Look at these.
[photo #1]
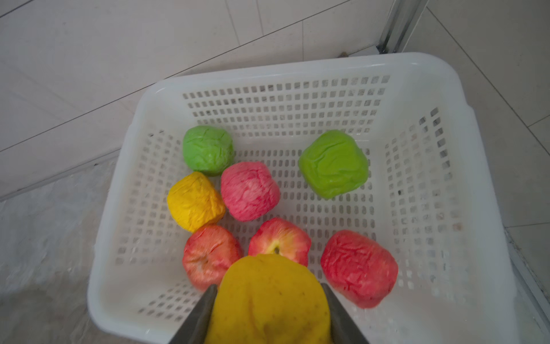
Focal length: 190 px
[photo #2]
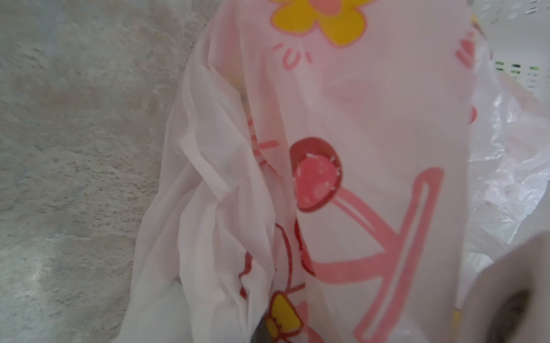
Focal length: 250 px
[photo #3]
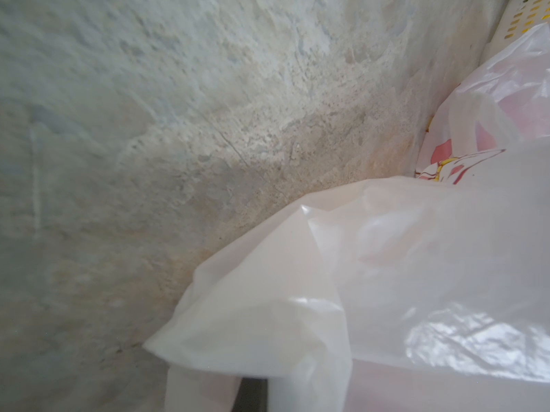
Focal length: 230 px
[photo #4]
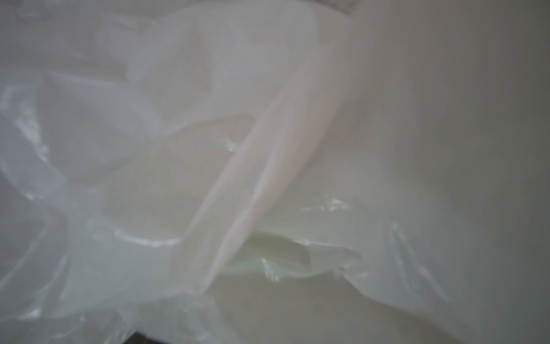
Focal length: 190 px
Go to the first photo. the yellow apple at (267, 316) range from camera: 6.6 centimeters
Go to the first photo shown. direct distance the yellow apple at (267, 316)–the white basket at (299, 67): 22.7 centimeters
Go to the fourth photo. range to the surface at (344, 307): 11.5 centimeters
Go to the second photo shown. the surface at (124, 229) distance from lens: 11.3 centimeters
